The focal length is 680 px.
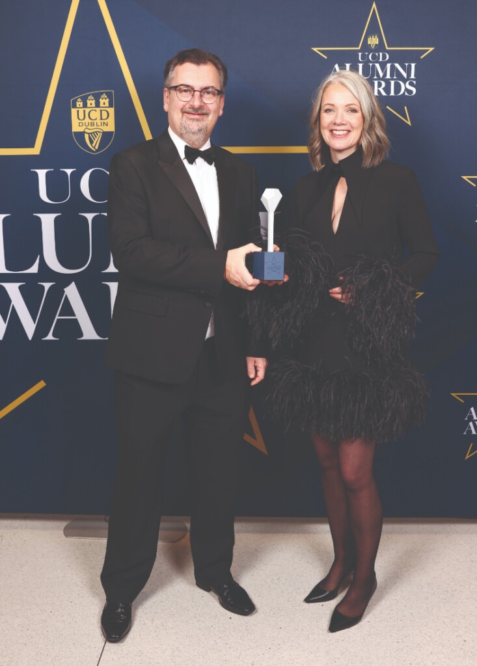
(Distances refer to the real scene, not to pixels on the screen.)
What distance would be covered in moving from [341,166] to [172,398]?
2.96 feet

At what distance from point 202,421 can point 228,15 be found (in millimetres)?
1624

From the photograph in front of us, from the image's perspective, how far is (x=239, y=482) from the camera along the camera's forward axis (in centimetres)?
303

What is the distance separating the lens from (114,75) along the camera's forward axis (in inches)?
109

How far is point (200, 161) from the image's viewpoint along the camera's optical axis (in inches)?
86.0

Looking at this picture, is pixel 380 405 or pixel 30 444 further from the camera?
pixel 30 444

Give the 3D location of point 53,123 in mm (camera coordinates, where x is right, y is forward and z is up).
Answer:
(-760, 2801, 860)

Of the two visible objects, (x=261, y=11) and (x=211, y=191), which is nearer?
(x=211, y=191)

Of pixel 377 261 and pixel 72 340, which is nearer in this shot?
pixel 377 261

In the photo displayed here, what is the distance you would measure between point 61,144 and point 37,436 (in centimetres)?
126

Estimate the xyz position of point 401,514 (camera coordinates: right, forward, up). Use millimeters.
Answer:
(719, 3023, -804)

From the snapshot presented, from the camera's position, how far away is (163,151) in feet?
6.97

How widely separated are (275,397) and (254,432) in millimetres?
849

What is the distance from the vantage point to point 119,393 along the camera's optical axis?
2.21 m

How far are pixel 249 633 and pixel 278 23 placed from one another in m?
2.27

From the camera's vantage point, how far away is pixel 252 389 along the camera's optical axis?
9.65 ft

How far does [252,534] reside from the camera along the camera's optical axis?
295cm

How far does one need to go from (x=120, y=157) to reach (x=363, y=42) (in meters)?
1.24

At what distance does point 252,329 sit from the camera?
7.13ft

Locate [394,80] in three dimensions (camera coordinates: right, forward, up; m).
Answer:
(0.63, 2.75, 1.02)

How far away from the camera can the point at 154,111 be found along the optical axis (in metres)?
2.79
